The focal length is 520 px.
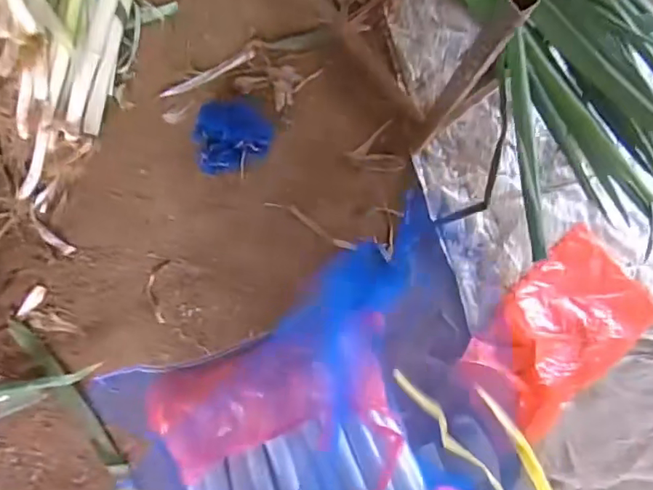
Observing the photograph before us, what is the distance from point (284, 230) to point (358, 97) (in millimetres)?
285

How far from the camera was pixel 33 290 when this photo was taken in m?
0.879

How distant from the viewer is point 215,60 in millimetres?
956

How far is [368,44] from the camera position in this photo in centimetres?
97.2

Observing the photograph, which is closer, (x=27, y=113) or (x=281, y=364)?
(x=281, y=364)

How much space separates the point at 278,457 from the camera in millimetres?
529

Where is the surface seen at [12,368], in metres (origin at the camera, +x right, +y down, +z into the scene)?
(-0.526, 0.208, 0.866)

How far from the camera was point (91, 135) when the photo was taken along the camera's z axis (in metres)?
0.886

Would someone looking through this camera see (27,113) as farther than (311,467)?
Yes

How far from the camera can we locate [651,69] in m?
0.742

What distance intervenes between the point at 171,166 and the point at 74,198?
6.85 inches

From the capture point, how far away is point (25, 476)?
0.852 metres

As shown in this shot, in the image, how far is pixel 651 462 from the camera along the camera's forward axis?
0.916 metres

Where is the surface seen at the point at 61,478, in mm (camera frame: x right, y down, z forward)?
(-444, 391, 866)

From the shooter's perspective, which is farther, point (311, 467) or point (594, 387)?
point (594, 387)

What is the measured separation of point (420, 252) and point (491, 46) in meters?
0.423

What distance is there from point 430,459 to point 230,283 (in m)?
0.440

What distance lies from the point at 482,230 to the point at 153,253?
1.955ft

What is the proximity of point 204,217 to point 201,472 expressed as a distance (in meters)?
0.484

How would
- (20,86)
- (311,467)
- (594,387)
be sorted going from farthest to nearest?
1. (594,387)
2. (20,86)
3. (311,467)

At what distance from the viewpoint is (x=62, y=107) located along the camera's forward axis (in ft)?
2.850

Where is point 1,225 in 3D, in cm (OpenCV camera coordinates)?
(-56.2, -3.3, 89.2)

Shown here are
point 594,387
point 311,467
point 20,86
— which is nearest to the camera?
point 311,467
